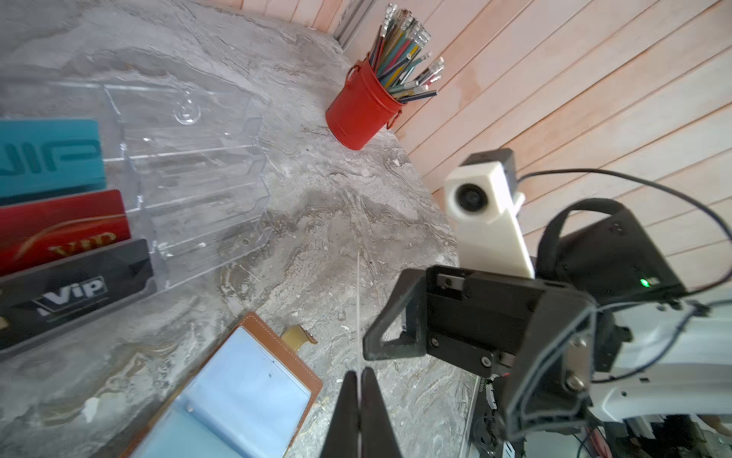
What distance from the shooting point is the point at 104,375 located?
0.577ft

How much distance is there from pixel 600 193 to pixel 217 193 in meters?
0.706

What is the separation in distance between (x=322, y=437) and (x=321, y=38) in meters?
0.678

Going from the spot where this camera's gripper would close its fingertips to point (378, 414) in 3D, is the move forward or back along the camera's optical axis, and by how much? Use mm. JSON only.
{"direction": "back", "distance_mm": 24}

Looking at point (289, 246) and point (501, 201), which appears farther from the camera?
point (289, 246)

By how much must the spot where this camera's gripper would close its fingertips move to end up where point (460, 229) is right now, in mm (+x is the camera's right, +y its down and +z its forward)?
(75, -55, 92)

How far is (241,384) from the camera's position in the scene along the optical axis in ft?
0.713

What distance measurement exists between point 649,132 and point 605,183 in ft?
0.323

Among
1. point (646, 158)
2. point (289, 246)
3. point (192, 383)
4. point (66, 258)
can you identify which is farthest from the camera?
point (646, 158)

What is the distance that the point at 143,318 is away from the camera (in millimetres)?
201

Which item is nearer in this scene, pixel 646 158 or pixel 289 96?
pixel 289 96

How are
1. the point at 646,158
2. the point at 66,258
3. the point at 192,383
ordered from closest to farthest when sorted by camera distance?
the point at 66,258 → the point at 192,383 → the point at 646,158

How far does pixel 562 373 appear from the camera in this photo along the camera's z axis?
140mm

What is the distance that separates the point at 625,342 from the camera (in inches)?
8.94

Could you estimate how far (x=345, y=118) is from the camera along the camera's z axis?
43.5cm

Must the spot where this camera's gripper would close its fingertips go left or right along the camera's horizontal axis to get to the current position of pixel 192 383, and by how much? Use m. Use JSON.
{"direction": "left", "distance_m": 0.126}

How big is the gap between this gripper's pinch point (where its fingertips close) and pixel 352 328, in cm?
23.7

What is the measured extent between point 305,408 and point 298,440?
25 mm

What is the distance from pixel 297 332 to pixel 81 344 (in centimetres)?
15.4

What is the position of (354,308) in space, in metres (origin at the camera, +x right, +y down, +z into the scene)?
(-0.005, 0.088, 0.339)

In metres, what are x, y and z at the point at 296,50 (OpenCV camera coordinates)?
(-0.117, -0.329, 0.486)

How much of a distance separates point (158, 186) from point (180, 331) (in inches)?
5.04

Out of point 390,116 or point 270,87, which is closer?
point 270,87

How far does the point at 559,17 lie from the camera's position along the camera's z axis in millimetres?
470

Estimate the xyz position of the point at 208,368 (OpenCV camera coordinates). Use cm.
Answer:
(-12.1, 9.9, 20.7)

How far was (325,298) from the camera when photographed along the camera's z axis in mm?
315

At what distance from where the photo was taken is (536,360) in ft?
0.393
